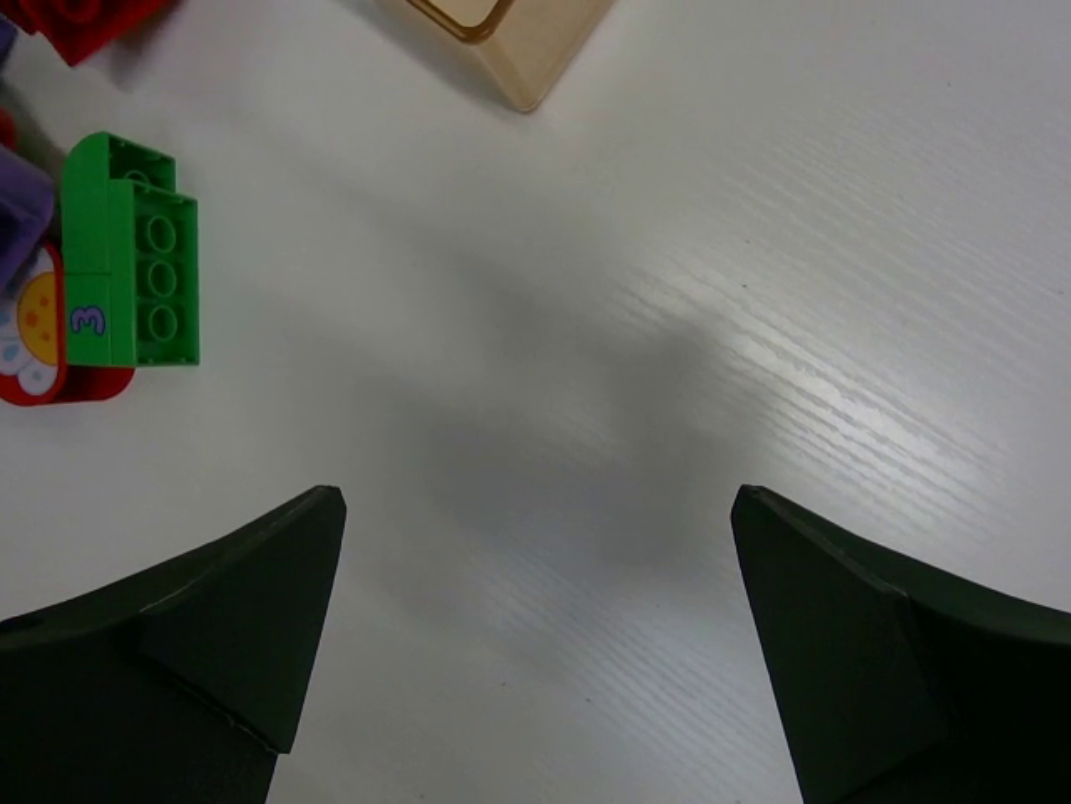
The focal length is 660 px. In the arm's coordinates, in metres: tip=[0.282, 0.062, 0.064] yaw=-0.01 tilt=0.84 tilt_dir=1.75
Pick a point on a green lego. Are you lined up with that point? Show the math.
Green lego: pixel (128, 225)
Spot straight below the gripper: (583, 463)
Error right in the picture ≈ -0.150 m
Error up in the picture ≈ 0.082 m
Picture right, in the arm's axes = (cos(yaw), sin(yaw)) = (cos(-0.01), sin(-0.01)) = (1.000, -0.010)
Picture up, in the arm's axes = (-sin(yaw), cos(yaw)) = (0.010, 1.000)
Move = error right * picture right + error up * picture up = -0.150 * (1.000, -0.010) + 0.082 * (0.010, 1.000) = (-0.149, 0.084) m
Goal = tip + move = (0.282, 0.062) + (-0.149, 0.084) = (0.133, 0.146) m
Distance to move = sqrt((-0.149)^2 + 0.084^2) = 0.171 m
Lined up (within 0.02 m)? 0.171 >= 0.02, so no
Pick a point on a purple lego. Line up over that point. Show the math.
Purple lego: pixel (27, 196)
Spot straight below the gripper: (583, 463)
Error right in the picture ≈ -0.179 m
Error up in the picture ≈ 0.090 m
Picture right, in the arm's axes = (cos(yaw), sin(yaw)) = (cos(-0.01), sin(-0.01)) = (1.000, -0.010)
Picture up, in the arm's axes = (-sin(yaw), cos(yaw)) = (0.010, 1.000)
Move = error right * picture right + error up * picture up = -0.179 * (1.000, -0.010) + 0.090 * (0.010, 1.000) = (-0.178, 0.092) m
Goal = tip + move = (0.282, 0.062) + (-0.178, 0.092) = (0.104, 0.154) m
Distance to move = sqrt((-0.178)^2 + 0.092^2) = 0.200 m
Lined up already (within 0.02 m)? 0.200 >= 0.02, so no
